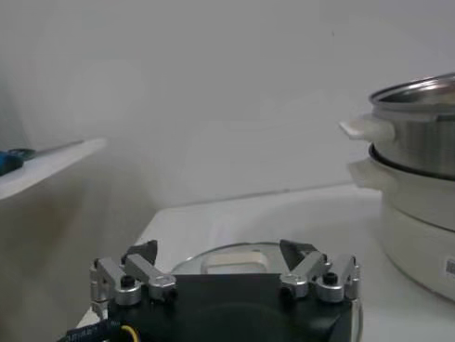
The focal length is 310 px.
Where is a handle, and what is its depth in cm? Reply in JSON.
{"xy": [369, 128], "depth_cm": 35.0}
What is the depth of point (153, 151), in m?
0.750
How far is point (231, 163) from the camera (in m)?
0.729
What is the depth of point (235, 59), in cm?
66.0
